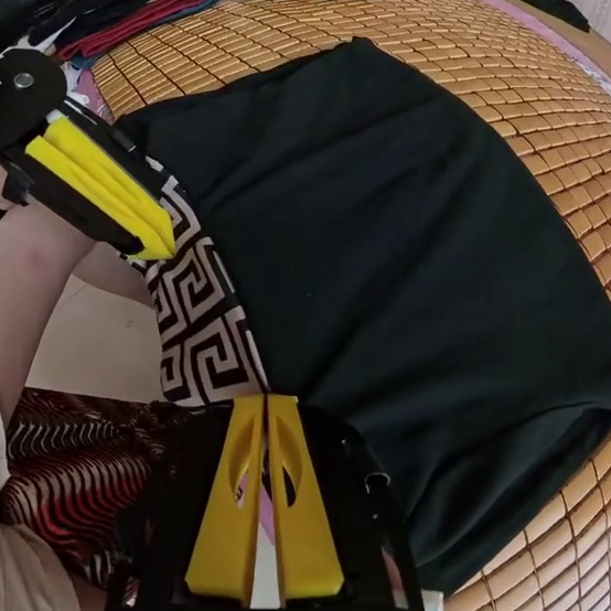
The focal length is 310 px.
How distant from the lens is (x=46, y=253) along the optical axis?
0.226 metres

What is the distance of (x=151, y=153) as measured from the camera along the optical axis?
19.7 cm

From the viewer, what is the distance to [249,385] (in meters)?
0.137

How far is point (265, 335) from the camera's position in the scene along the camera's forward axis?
149 mm

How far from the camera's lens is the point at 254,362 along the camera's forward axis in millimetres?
139

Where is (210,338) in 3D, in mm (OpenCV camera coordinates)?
(-47, 15, 150)

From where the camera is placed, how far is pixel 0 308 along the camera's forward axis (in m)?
0.181

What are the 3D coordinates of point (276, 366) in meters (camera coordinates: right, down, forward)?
(-0.014, 0.028, 0.143)

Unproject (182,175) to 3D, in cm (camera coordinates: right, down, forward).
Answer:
(-7.5, -8.8, 18.8)

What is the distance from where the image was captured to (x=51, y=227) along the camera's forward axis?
0.227 m

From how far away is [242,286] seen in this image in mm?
159

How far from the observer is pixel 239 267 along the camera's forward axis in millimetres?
165
